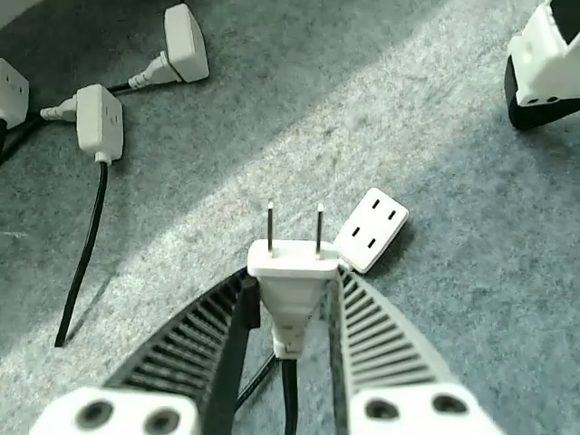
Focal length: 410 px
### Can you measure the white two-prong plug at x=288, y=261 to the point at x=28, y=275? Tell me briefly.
Approximately 254 mm.

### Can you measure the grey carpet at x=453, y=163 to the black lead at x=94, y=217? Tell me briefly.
Approximately 249 mm.

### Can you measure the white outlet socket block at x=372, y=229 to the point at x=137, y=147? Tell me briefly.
Approximately 186 mm.

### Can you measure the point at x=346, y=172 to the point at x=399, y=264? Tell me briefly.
Approximately 73 mm.

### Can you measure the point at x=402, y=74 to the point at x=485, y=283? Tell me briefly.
Approximately 160 mm.

